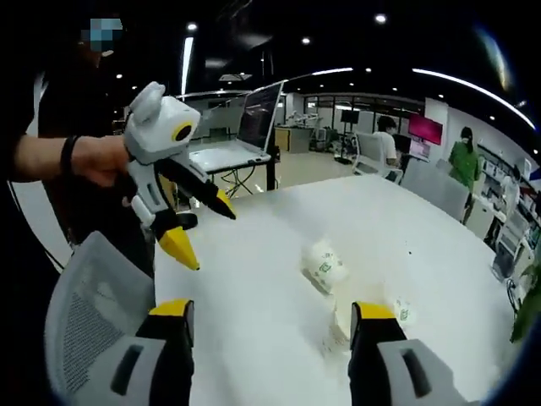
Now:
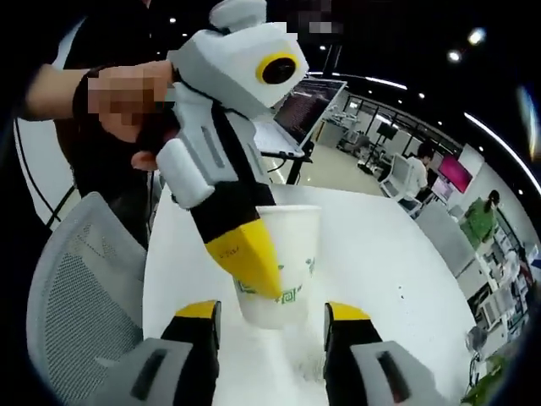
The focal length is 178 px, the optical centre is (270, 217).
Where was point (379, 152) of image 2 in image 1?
[351, 140]
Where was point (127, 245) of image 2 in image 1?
[132, 278]
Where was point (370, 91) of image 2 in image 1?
[322, 85]
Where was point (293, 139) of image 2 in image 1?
[257, 147]
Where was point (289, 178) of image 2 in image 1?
[268, 184]
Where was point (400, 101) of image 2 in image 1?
[352, 84]
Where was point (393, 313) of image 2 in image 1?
[407, 269]
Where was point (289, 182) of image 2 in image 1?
[269, 188]
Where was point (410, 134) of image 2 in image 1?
[372, 111]
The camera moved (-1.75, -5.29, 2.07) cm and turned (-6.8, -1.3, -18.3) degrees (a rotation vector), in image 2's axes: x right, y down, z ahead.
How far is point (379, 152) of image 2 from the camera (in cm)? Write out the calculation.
In image 1: (351, 140)
Lens distortion: too large to triangulate
Depth by eye: about 396.7 cm
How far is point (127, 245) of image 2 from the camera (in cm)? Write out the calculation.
In image 1: (132, 278)
Lens distortion: too large to triangulate
Depth by eye: about 25.0 cm
